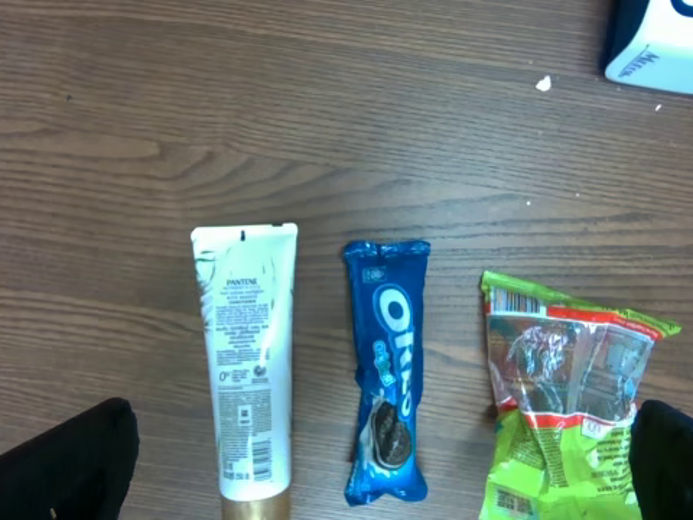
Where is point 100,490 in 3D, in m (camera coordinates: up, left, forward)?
(-0.042, 0.044, 0.087)

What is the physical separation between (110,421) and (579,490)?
1.072 ft

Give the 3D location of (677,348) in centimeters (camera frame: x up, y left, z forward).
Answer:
(-6.9, -25.9, 34.7)

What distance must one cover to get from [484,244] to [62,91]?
33.4 centimetres

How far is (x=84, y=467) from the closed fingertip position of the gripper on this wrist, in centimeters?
5.1

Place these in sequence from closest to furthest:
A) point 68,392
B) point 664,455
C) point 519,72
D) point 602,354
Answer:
point 664,455, point 602,354, point 519,72, point 68,392

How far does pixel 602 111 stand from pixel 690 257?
5.20 inches

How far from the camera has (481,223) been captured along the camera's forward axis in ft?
1.145

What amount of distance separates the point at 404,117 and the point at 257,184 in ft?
0.395

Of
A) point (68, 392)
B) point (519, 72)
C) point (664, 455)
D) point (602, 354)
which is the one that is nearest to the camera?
point (664, 455)

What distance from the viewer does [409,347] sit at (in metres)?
0.318

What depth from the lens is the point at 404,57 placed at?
0.346m

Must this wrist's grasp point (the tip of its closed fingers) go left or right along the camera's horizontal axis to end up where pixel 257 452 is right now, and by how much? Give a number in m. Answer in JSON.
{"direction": "left", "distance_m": 0.065}

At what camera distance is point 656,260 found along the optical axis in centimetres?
34.4

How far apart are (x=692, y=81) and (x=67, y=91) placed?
454 millimetres

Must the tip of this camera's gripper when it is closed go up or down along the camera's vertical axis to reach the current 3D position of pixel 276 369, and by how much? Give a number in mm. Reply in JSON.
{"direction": "down", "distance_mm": 42}

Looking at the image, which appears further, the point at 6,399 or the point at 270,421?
the point at 6,399

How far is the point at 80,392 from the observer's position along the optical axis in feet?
1.206

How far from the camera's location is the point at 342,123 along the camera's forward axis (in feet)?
1.150

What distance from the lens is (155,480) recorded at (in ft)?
1.208

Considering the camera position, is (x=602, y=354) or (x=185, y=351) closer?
(x=602, y=354)

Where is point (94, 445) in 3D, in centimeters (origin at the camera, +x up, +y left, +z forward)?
(-3.3, 4.4, 8.4)

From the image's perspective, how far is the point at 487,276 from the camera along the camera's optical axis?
34.8 cm

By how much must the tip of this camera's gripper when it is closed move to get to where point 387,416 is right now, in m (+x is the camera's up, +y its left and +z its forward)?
(-0.074, -0.023, 0.226)

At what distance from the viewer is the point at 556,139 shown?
344mm

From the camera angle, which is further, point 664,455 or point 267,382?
point 267,382

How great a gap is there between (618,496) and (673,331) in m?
0.124
